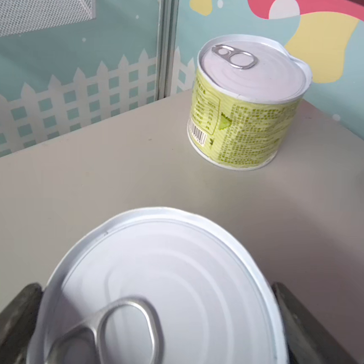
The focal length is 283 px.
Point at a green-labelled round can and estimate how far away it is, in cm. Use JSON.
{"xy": [239, 120], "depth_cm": 17.8}
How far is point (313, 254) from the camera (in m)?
0.168
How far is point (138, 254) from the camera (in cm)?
9.9
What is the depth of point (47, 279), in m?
0.154
